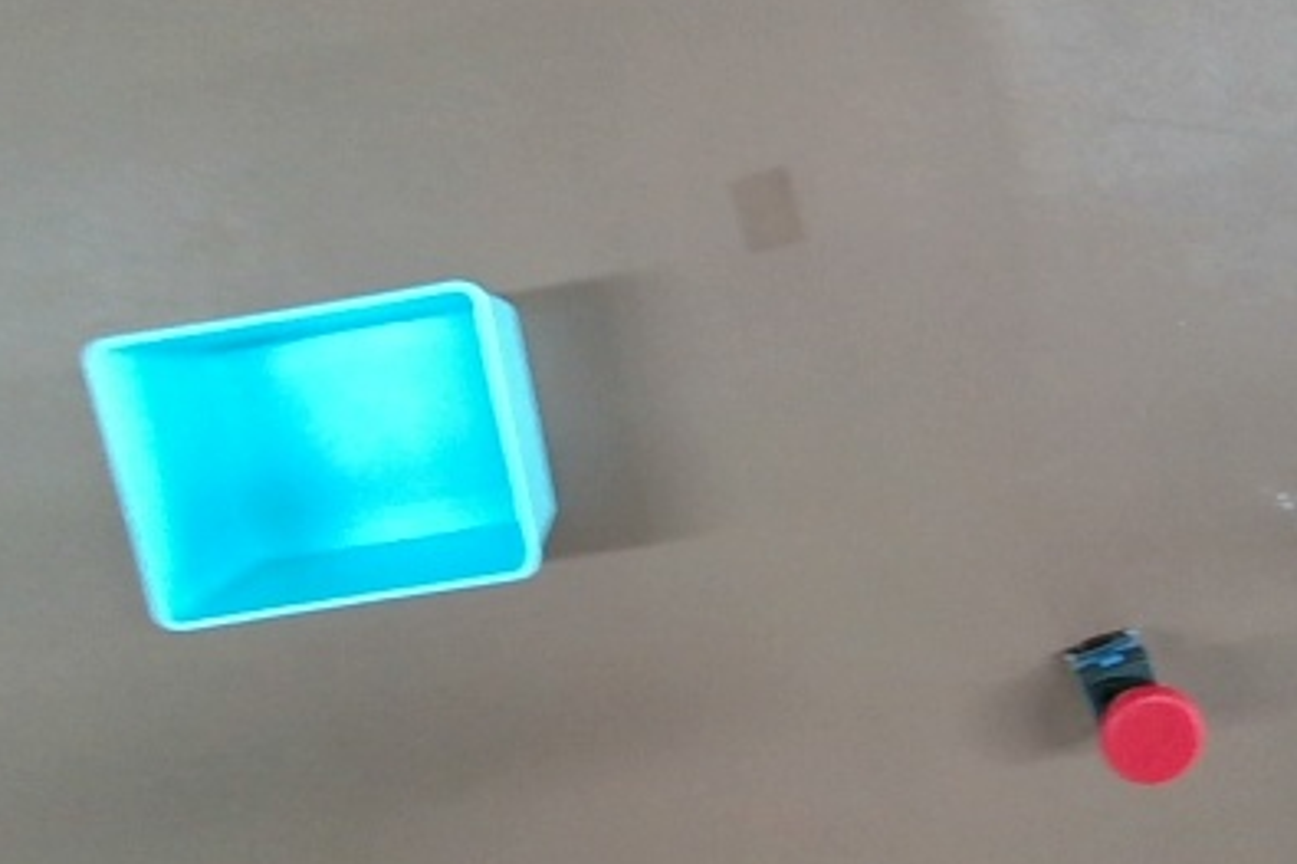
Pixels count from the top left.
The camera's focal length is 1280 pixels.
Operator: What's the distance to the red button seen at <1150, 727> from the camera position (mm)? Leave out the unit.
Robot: 475
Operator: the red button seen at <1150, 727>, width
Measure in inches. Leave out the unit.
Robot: 1.5
